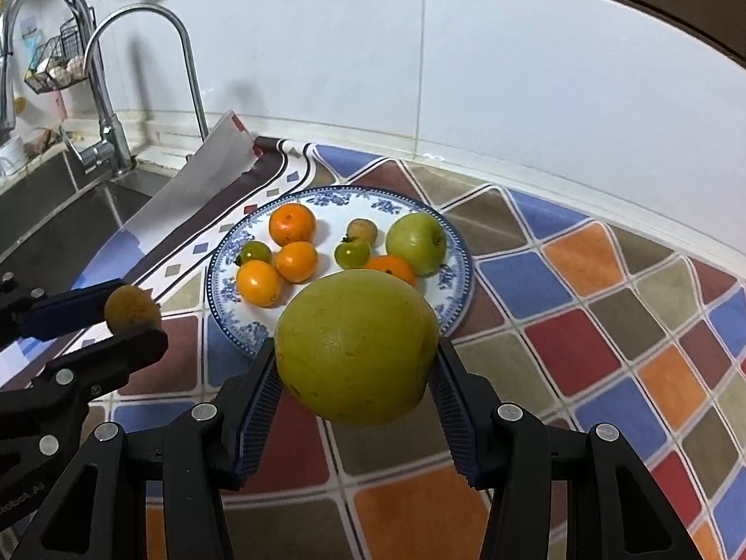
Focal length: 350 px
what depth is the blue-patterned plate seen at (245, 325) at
Approx. 237 mm

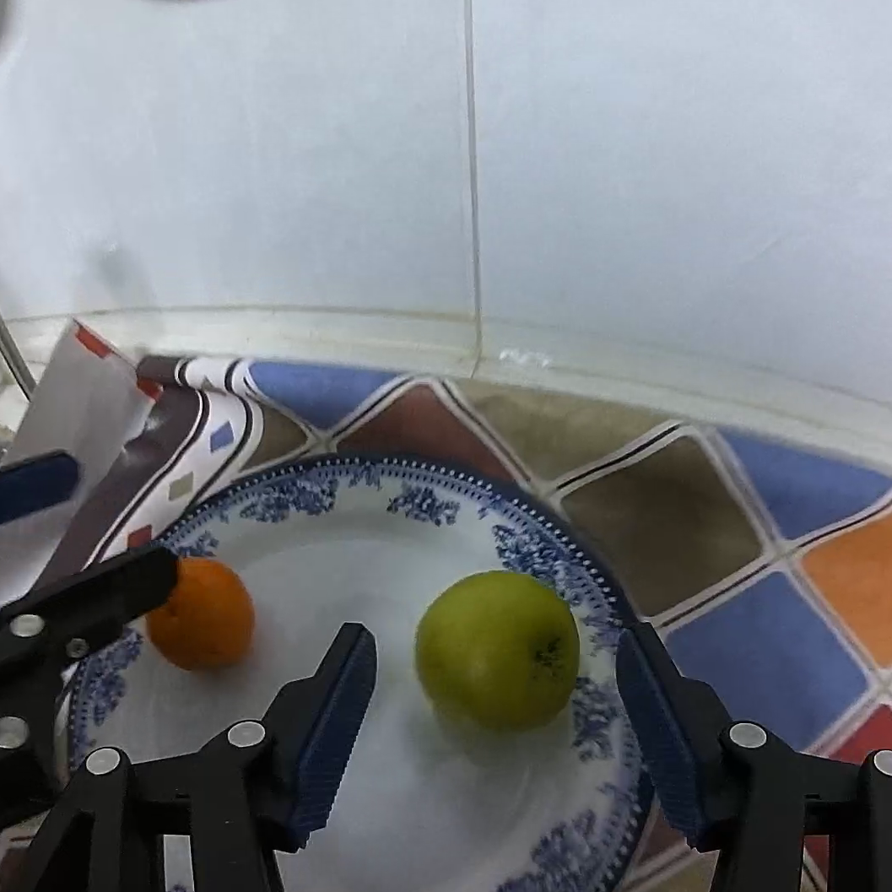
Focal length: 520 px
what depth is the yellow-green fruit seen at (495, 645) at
Approx. 134 mm

